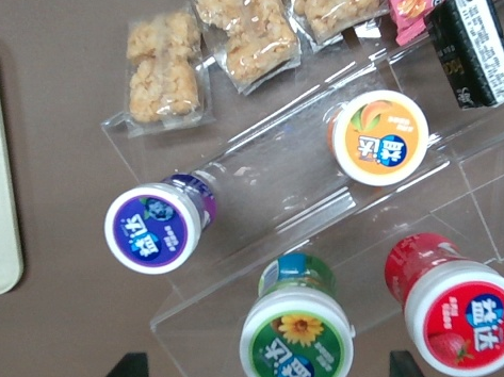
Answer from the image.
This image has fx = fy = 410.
(1) Determine whether the gripper is lined up with the red-lidded bottle located at [465, 317] to a tolerance of 0.05 m. Return a boolean.
Solution: False
(2) Find the left/right offset of the green gum located at [296, 343] relative to the tips of the gripper. Use metres.
Solution: That's 0.009 m right.
(3) With 0.02 m more along my pointing direction, would I still be short of the green gum located at [296, 343]? Return a boolean.
Solution: True
